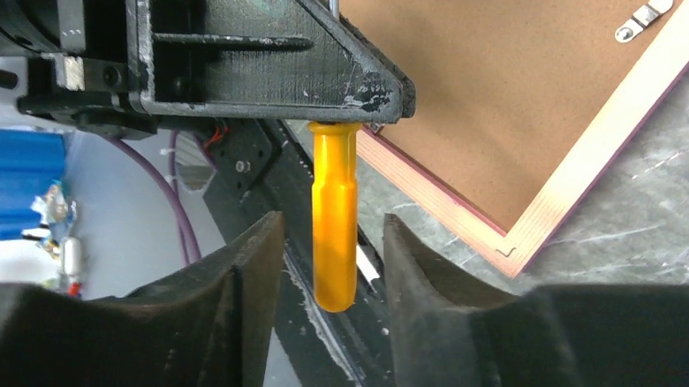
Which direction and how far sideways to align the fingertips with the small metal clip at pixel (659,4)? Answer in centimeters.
14.0 centimeters right.
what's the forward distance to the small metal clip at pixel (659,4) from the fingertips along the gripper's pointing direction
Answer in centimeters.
7.9 centimeters.
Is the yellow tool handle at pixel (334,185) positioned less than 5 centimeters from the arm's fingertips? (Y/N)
Y.
